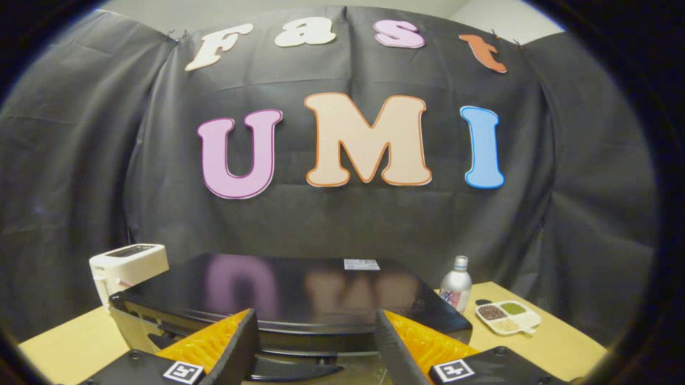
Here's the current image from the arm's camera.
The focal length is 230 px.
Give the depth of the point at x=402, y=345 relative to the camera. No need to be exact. I'd estimate 8 centimetres.
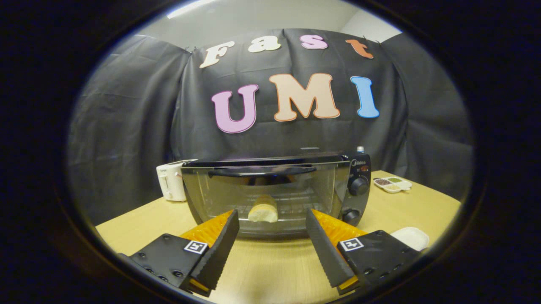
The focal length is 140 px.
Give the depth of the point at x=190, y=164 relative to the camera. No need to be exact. I'd estimate 22 centimetres.
